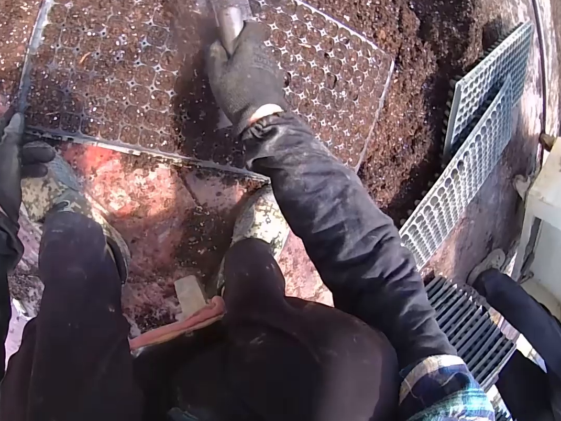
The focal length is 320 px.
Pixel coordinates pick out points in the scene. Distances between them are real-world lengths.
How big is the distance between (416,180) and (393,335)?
1.767 feet

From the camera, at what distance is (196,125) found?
389 mm

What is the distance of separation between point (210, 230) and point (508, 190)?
1221 millimetres

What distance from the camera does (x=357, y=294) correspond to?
29.8cm

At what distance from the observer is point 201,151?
1.345ft

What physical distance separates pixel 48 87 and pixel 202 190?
0.27m

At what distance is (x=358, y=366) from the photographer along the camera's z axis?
0.19m

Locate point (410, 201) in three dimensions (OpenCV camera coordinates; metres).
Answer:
(0.305, -0.018, 0.712)

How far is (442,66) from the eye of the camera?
54.6 cm

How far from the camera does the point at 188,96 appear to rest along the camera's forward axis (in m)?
0.36

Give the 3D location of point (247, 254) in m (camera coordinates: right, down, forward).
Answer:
(-0.043, 0.057, 0.417)

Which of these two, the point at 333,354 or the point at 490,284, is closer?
the point at 333,354

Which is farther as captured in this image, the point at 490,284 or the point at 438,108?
the point at 490,284

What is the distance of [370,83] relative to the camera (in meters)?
0.49

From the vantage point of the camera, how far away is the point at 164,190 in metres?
0.45

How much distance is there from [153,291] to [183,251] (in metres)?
0.10

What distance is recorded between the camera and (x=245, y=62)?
0.977 ft

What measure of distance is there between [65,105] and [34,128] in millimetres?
52

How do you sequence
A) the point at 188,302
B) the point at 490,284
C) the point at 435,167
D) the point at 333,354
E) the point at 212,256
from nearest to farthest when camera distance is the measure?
the point at 333,354, the point at 188,302, the point at 212,256, the point at 435,167, the point at 490,284

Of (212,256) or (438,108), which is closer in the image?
(212,256)

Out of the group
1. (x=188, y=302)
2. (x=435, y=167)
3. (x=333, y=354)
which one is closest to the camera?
(x=333, y=354)

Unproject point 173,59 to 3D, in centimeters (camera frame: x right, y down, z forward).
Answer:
(-12.3, -18.2, 34.0)

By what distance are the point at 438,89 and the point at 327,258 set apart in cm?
48.7
